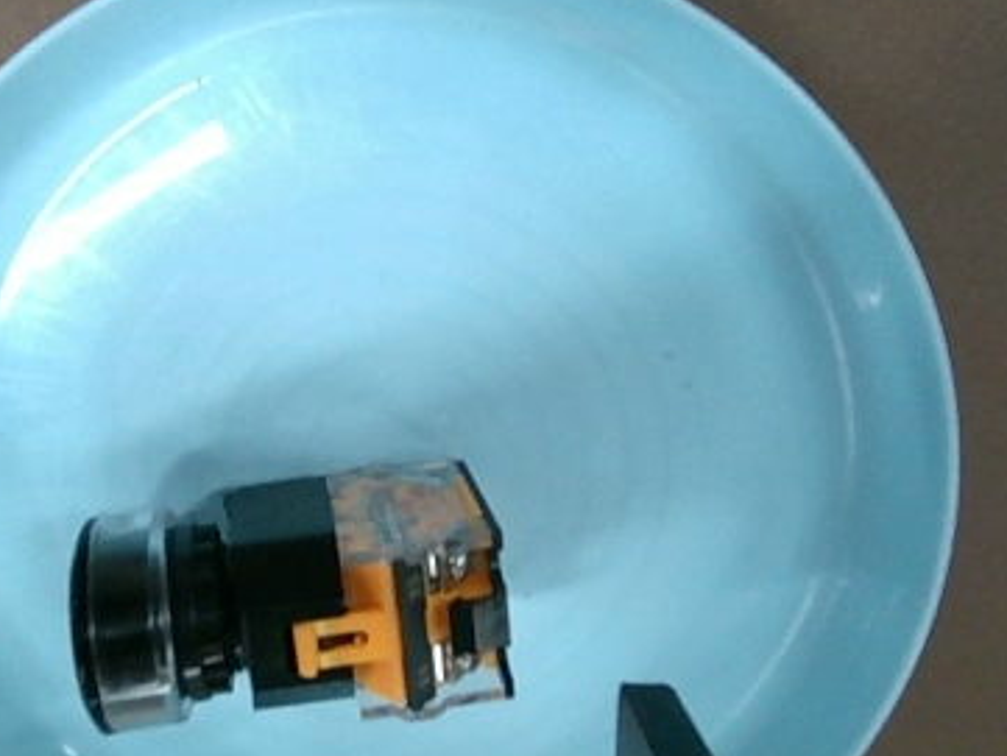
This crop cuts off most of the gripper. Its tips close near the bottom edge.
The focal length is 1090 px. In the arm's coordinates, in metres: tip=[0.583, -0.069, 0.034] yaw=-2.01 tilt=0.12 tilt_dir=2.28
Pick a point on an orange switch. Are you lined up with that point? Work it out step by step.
Orange switch: pixel (299, 595)
Where the gripper would land: (302, 719)
Error right in the image: about 0.001 m
Error up in the image: about 0.024 m
Image right, in the arm's axes = (cos(yaw), sin(yaw)) = (cos(-2.01), sin(-2.01)) = (-0.425, -0.905)
Image up, in the arm's axes = (-sin(yaw), cos(yaw)) = (0.905, -0.425)
Move = error right * image right + error up * image up = 0.001 * (-0.425, -0.905) + 0.024 * (0.905, -0.425) = (0.021, -0.011) m
Target = tip + move = (0.583, -0.069) + (0.021, -0.011) = (0.604, -0.080) m
Distance to move = sqrt(0.021^2 + (-0.011)^2) = 0.024 m
Lined up (within 0.02 m)? 0.024 >= 0.02, so no
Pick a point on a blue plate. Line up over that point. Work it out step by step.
Blue plate: pixel (403, 436)
Where the gripper would land: (302, 719)
Error right in the image: about 0.016 m
Error up in the image: about 0.037 m
Image right, in the arm's axes = (cos(yaw), sin(yaw)) = (cos(-2.01), sin(-2.01)) = (-0.425, -0.905)
Image up, in the arm's axes = (-sin(yaw), cos(yaw)) = (0.905, -0.425)
Move = error right * image right + error up * image up = 0.016 * (-0.425, -0.905) + 0.037 * (0.905, -0.425) = (0.027, -0.030) m
Target = tip + move = (0.583, -0.069) + (0.027, -0.030) = (0.610, -0.099) m
Distance to move = sqrt(0.027^2 + (-0.030)^2) = 0.040 m
Already lined up (within 0.02 m)? 0.040 >= 0.02, so no
